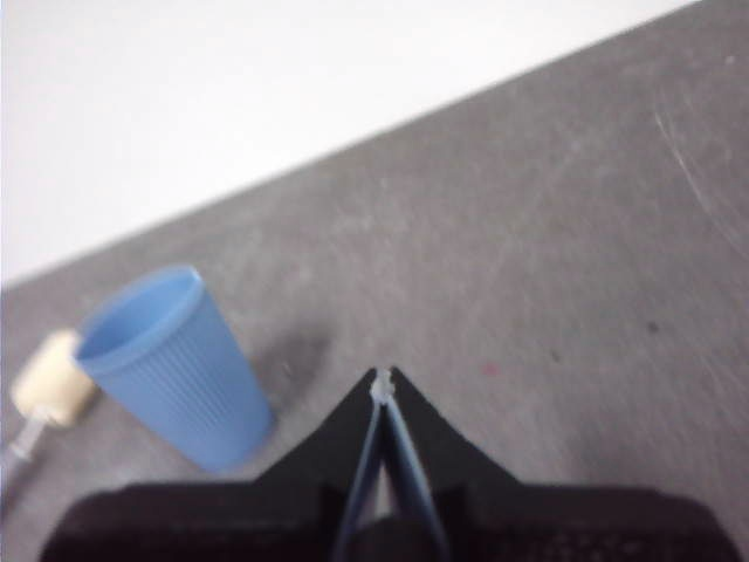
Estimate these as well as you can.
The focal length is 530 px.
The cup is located 0.187 m from the end effector's fingertips.
